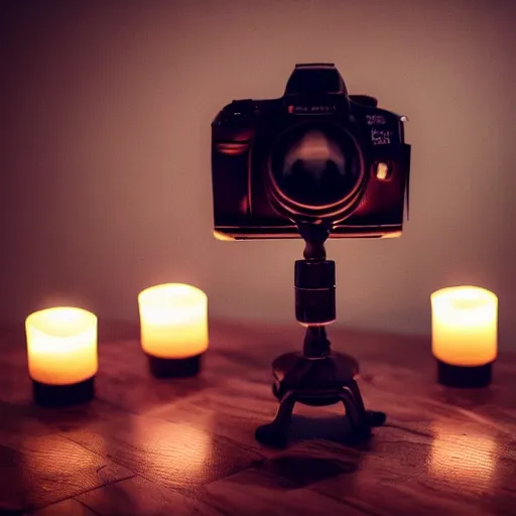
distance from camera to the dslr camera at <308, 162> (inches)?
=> 32.3 inches.
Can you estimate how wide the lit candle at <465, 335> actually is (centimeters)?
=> 5.1 centimeters.
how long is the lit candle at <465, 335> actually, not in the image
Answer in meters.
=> 0.080 meters.
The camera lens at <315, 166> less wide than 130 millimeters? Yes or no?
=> Yes.
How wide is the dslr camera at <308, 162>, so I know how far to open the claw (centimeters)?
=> 14.1 centimeters.
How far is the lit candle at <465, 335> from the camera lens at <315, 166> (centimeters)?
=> 20.9 centimeters.
